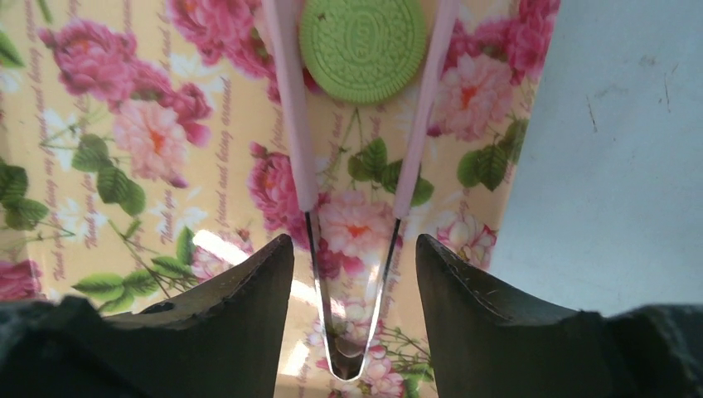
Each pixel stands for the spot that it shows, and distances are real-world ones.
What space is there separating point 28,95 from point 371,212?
0.473 ft

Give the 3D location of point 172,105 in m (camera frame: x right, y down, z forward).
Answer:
(-0.072, -0.037, 0.139)

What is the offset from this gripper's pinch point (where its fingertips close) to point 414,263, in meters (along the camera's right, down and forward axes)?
(0.027, 0.010, 0.010)

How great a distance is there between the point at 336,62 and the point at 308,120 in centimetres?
2.4

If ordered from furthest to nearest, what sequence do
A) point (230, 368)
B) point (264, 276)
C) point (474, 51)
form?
1. point (474, 51)
2. point (264, 276)
3. point (230, 368)

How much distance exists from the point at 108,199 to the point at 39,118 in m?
0.04

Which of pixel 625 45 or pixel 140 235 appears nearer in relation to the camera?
pixel 625 45

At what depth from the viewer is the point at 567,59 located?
0.446 feet

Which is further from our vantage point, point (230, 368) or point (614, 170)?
point (614, 170)

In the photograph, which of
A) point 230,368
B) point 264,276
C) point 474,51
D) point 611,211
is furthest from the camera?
point 611,211

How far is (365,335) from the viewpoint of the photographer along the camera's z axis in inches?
6.77

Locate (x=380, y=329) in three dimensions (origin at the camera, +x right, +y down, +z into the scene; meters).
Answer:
(0.012, 0.062, 0.171)

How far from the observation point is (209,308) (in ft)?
0.25

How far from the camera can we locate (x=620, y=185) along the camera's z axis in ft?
0.49

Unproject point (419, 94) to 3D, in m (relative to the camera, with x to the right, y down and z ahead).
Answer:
(0.025, -0.040, 0.136)

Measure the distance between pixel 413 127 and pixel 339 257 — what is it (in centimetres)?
6.4

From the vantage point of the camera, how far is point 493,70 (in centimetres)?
13.5

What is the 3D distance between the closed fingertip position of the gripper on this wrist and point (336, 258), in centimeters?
1.4

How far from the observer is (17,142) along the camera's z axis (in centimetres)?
14.5

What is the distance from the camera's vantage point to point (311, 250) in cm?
15.7

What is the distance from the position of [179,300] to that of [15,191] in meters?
0.13

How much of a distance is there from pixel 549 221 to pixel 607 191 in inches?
1.05

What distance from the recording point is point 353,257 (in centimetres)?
15.9

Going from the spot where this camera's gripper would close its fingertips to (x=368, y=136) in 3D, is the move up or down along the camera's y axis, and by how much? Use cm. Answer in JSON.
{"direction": "up", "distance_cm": 4.3}

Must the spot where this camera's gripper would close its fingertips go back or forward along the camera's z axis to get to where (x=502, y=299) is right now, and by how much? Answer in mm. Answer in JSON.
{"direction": "back", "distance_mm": 70}

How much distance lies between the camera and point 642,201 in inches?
6.03

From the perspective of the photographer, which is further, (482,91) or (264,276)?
(482,91)
